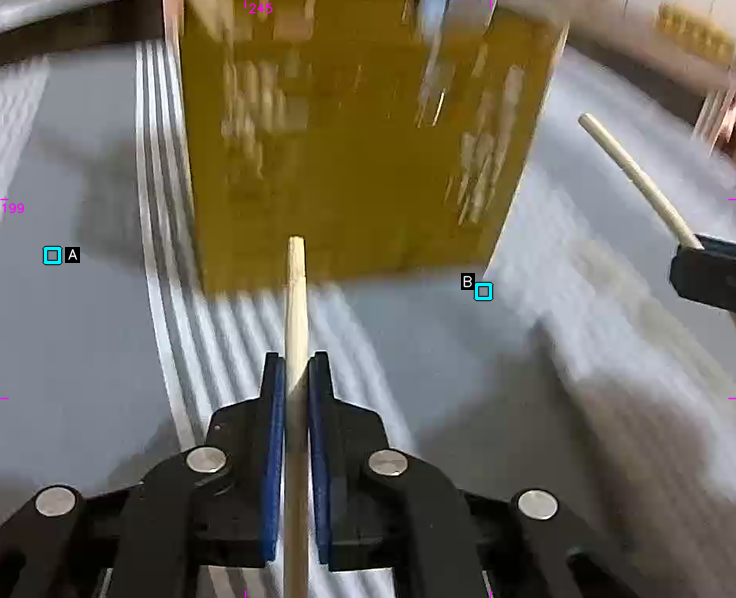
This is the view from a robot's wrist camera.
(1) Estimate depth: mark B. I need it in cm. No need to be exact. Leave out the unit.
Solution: 25
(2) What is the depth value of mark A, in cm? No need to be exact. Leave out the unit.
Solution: 21
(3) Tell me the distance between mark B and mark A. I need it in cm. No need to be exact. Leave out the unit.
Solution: 23
